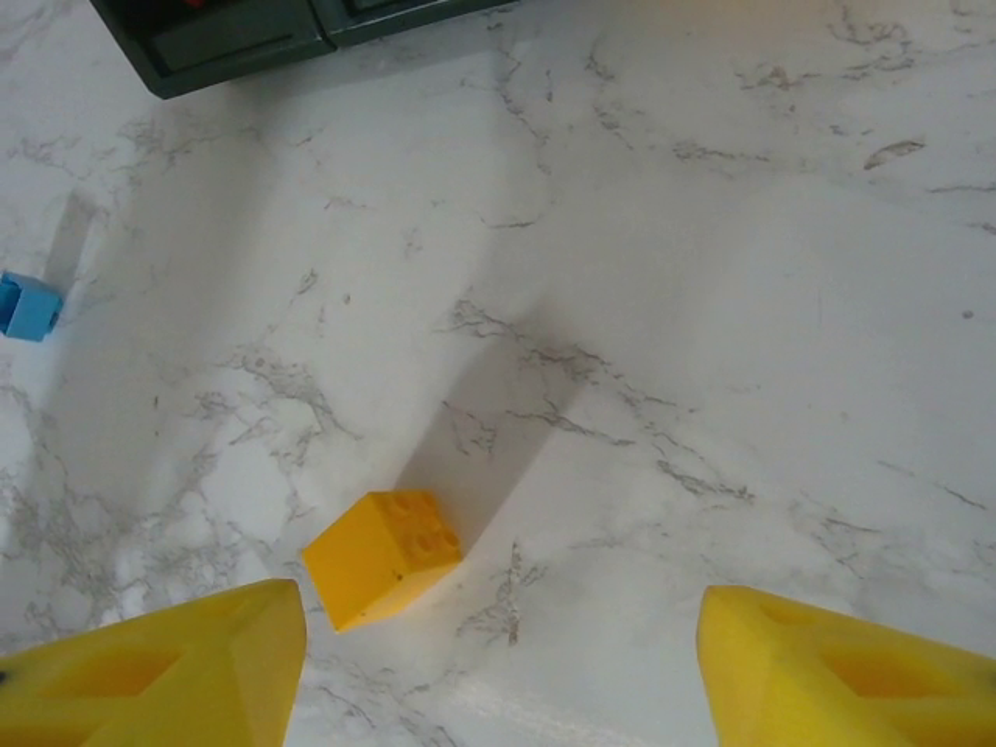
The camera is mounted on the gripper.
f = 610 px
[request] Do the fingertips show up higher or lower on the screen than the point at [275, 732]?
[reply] In the shot, the fingertips appear higher than the point at [275, 732].
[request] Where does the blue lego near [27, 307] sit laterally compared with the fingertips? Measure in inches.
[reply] About 11.1 in left.
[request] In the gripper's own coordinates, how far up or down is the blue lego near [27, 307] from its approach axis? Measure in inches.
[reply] You'd move 1.6 in down.
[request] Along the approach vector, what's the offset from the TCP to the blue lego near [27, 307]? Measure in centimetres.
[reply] I'd say 27.1 cm.
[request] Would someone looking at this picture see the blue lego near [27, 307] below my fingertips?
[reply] No.
